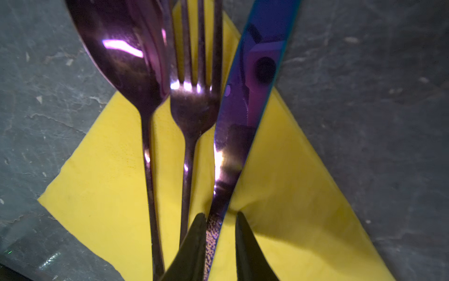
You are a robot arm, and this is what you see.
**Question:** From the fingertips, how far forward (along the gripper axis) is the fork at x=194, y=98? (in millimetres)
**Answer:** 10 millimetres along the approach axis.

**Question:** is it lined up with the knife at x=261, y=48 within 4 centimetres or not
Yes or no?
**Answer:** No.

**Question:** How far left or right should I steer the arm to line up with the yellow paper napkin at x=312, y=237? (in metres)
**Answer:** 0.051 metres right or so.

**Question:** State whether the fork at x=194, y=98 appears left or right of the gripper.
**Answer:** Left for the fork at x=194, y=98.

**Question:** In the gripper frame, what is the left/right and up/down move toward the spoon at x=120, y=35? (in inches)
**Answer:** Go 1.5 inches left and 3.6 inches up.

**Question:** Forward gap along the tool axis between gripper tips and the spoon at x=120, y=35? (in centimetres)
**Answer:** Around 1.2 centimetres to go.

